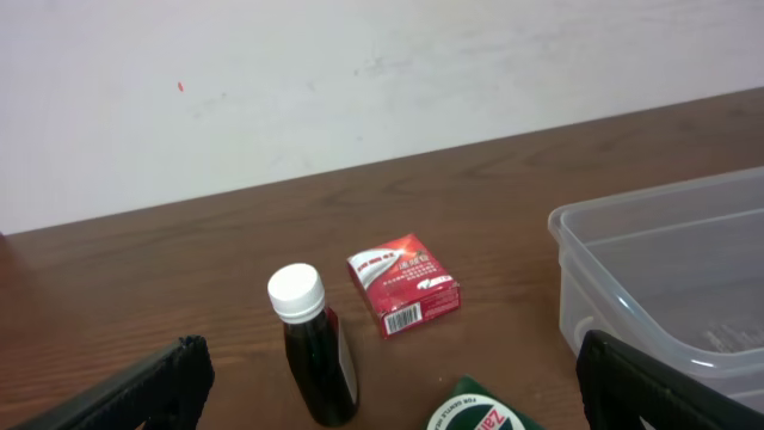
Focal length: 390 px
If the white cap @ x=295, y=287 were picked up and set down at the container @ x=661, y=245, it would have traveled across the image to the right.
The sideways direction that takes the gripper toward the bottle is left.
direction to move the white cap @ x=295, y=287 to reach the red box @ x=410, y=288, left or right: right
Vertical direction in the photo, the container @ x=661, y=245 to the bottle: down.
